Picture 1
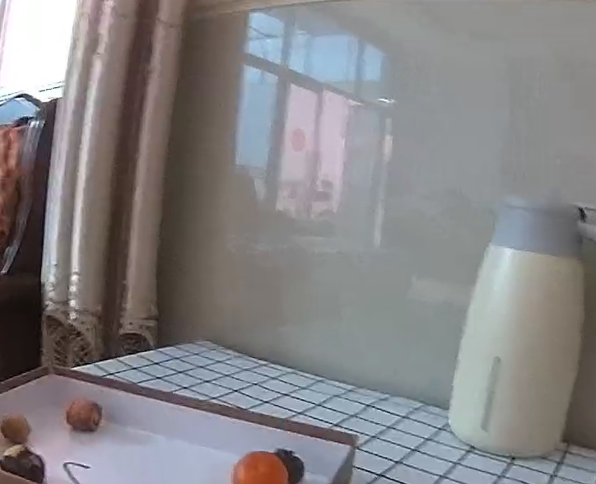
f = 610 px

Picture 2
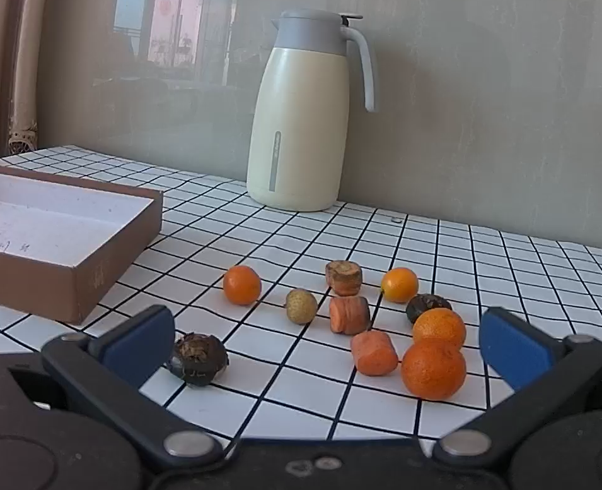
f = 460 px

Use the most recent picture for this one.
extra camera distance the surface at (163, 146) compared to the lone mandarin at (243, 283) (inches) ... 17.0
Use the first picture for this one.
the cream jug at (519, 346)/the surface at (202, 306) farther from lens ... surface at (202, 306)
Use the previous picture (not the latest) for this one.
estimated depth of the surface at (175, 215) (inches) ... 40.5
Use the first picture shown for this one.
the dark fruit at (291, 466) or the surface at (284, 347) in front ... dark fruit at (291, 466)
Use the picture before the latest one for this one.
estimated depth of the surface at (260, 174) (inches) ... 36.9
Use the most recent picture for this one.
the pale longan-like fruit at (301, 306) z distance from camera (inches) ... 14.5
